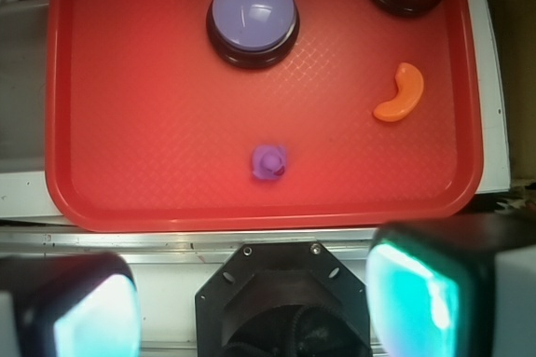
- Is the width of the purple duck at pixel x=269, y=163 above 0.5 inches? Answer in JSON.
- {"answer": true}
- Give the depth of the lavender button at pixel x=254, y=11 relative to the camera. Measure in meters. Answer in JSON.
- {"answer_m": 0.259}
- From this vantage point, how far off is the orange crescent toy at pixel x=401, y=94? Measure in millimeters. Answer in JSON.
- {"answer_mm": 281}
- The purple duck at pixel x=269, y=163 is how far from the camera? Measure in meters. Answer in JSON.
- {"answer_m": 0.270}
